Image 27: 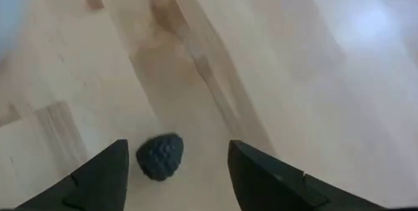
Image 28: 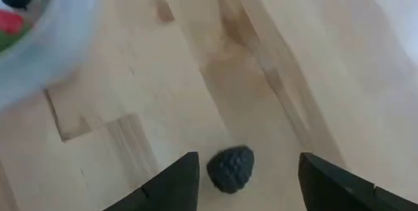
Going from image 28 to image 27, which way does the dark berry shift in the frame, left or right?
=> left
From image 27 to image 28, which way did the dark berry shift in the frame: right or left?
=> right
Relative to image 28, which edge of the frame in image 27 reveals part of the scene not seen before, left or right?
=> right
